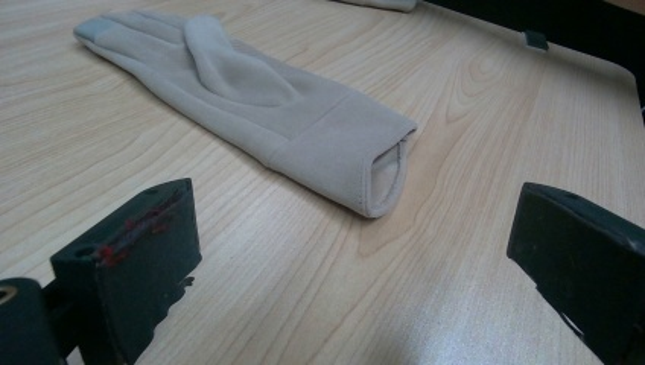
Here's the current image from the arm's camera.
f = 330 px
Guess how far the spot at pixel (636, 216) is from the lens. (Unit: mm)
179

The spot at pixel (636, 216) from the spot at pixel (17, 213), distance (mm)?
299

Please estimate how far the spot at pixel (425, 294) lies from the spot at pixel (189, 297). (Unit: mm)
89

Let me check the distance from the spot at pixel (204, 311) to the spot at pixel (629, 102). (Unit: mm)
361

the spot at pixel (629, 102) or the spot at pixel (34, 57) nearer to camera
spot at pixel (34, 57)

